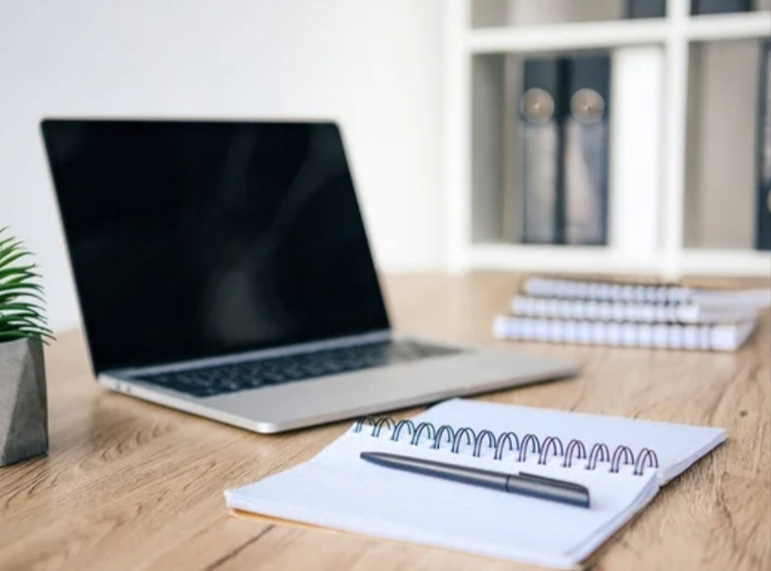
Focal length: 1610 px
The book located at (626,332) and the laptop located at (242,275) are 1 ft apart.
The laptop keyboard located at (293,368) and the pen located at (487,478) sit about 1 ft from each other.
The camera's distance to the book located at (626,332) comes out to 5 ft.
